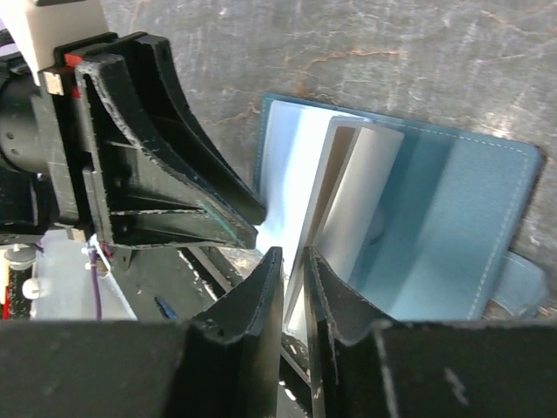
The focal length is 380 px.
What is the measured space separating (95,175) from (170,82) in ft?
0.215

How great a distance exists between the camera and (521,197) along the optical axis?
0.141m

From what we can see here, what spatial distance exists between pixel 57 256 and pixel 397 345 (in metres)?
0.716

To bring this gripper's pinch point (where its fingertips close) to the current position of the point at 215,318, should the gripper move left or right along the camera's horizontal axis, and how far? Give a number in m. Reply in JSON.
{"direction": "left", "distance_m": 0.019}

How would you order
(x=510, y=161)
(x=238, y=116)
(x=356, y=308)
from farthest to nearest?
(x=238, y=116), (x=510, y=161), (x=356, y=308)

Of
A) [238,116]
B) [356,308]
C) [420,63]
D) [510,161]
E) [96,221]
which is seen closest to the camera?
[356,308]

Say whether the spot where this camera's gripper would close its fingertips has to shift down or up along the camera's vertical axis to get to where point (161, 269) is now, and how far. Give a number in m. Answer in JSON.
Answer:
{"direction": "down", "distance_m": 0.040}

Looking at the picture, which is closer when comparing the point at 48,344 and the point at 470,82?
the point at 48,344

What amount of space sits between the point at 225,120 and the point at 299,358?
0.175 metres

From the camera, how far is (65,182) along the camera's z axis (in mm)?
191

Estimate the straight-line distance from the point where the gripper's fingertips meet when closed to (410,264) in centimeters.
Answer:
6.4

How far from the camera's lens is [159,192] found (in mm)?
204

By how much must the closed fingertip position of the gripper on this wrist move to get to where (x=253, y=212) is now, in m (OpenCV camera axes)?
(-0.021, -0.015, 0.087)

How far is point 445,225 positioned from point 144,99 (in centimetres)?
16.9

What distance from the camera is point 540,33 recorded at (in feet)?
0.440

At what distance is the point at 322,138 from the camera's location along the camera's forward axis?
0.598 ft

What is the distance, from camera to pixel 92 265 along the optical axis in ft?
1.613

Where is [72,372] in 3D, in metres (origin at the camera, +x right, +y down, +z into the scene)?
(-0.017, 0.013, 0.032)

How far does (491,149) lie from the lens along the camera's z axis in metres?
0.148

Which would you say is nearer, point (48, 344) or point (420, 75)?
point (48, 344)

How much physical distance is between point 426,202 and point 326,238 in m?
0.049

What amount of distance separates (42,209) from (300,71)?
1.019ft

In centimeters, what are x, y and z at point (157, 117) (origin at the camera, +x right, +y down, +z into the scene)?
(-6.7, -5.1, 21.3)

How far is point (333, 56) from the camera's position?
20.6 centimetres

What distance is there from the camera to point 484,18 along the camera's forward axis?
14.8 cm

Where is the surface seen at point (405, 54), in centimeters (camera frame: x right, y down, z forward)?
(6.0, -7.3, 17.5)

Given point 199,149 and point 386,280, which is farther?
point 199,149
